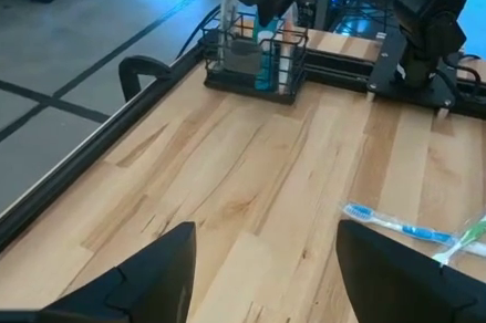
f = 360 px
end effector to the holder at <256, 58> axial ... 42.5 cm
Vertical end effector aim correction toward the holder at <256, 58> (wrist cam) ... up
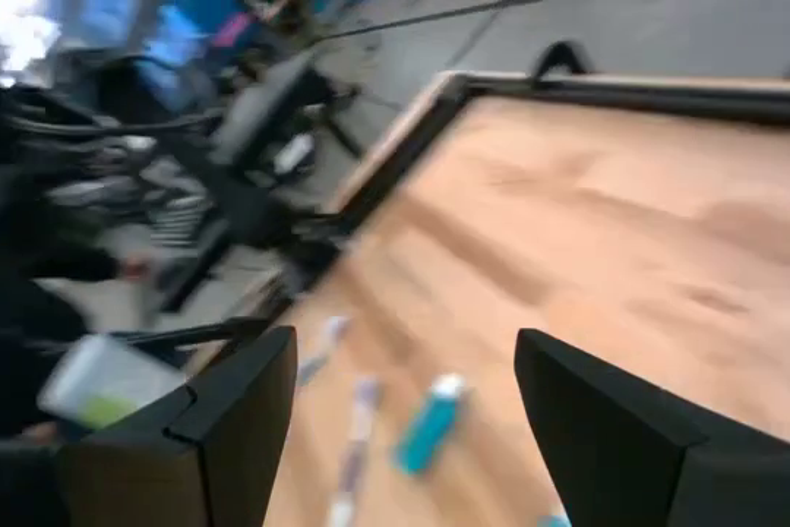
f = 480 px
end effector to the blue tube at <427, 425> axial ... 24.6 cm
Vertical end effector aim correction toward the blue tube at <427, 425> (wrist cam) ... down
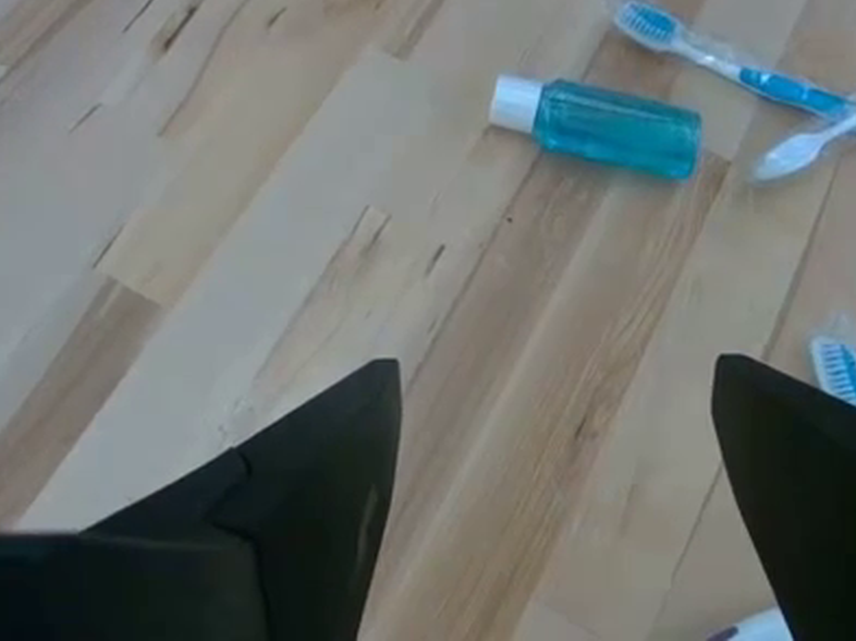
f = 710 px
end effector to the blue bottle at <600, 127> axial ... 20.6 cm
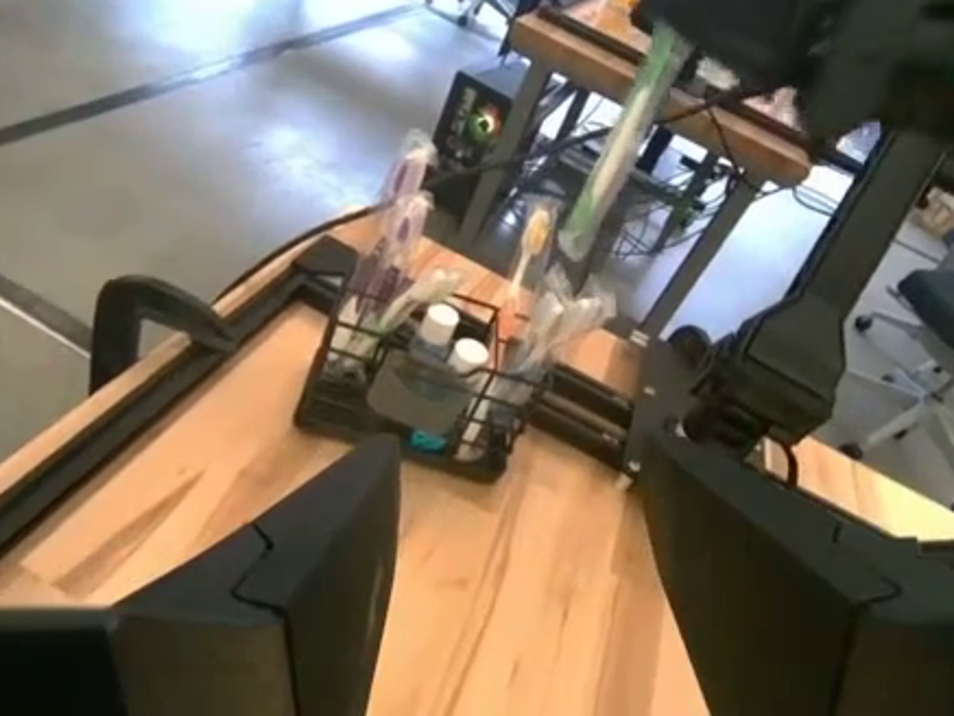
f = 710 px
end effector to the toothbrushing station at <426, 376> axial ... 31.7 cm
